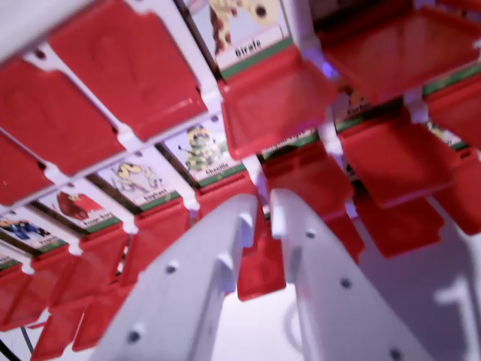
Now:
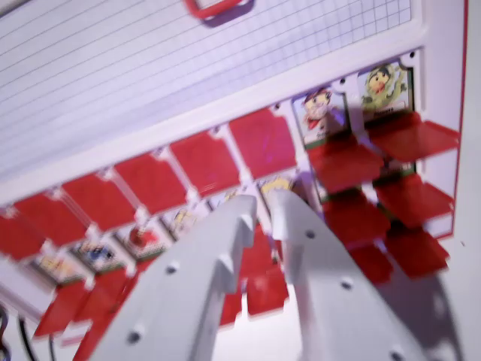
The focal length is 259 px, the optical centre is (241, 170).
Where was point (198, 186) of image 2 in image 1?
[130, 124]
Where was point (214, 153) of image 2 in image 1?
[143, 56]
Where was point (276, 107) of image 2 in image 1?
out of view
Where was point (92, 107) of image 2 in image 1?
out of view
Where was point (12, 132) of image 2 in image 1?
out of view
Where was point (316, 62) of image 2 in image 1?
out of view
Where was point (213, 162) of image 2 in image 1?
[146, 74]
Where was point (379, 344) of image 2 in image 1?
on the gripper
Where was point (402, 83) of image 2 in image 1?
out of view
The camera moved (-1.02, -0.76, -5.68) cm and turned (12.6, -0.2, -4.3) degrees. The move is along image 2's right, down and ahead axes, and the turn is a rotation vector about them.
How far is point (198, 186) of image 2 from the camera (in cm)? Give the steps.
Same point in image 1: (130, 124)
Lens distortion: small
Without the rotation = (130, 124) rotated by (-12.6, 0.2, 4.3) degrees = (135, 173)
Disparity in x = 135 - 198 = -63 px
Pixels from centre = 135 - 241 = -106 px
Depth = (focal length * move right - pixels from centre * move ahead) / disparity = (259 * (-1.02) - (-106) * (-5.68)) / (-63) = (-264.18 - 602.08) / (-63) = -866.26 / (-63) = 13.8 cm
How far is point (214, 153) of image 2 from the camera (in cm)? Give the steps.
Same point in image 1: (143, 56)
Lens distortion: small
Without the rotation = (143, 56) rotated by (-12.6, 0.2, 4.3) degrees = (157, 113)
Disparity in x = 157 - 214 = -57 px
Pixels from centre = 157 - 241 = -84 px
Depth = (focal length * move right - pixels from centre * move ahead) / disparity = (259 * (-1.02) - (-84) * (-5.68)) / (-57) = (-264.18 - 477.12) / (-57) = -741.3 / (-57) = 13.0 cm
